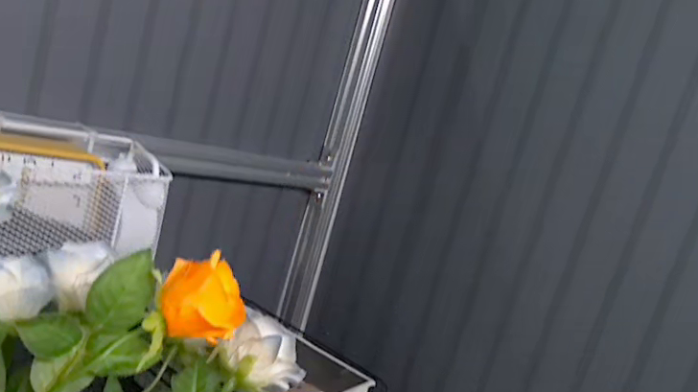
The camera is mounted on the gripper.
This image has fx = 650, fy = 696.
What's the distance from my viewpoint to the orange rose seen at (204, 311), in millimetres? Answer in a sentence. Along the camera's viewing axis, the orange rose seen at (204, 311) is 437 mm out.
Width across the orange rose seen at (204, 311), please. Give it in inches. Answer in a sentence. Edge to edge, the orange rose seen at (204, 311) spans 2.2 in.
